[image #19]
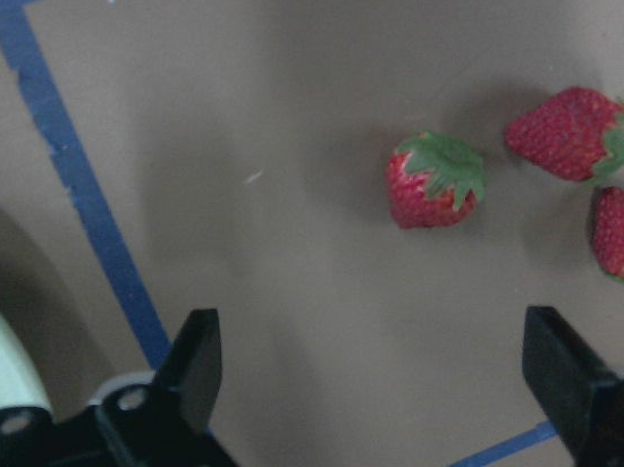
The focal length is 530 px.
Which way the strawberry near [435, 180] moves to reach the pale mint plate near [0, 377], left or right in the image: left.
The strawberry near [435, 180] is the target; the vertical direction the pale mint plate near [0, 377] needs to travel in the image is up.
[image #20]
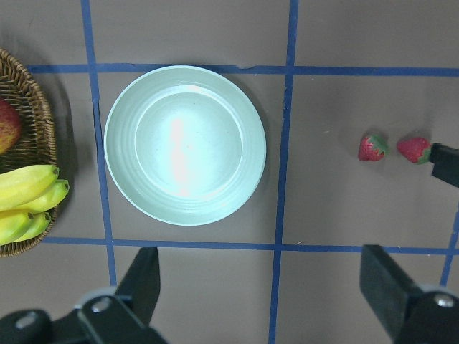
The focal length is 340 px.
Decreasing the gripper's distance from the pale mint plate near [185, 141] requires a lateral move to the left.
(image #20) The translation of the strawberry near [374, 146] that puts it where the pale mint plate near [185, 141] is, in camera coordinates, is 22.6 cm to the left, 0.8 cm up and 2.8 cm forward.
